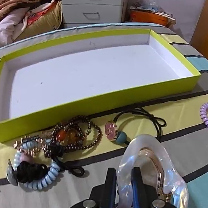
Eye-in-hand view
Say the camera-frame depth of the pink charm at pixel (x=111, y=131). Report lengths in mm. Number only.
164
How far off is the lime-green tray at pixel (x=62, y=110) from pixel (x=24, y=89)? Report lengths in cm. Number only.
9.4
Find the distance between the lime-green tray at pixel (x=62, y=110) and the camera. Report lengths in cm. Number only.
15.6
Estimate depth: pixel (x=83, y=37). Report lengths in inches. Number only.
10.2
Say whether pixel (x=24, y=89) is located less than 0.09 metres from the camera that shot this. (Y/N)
N
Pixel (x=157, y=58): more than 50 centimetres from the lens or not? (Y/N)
N
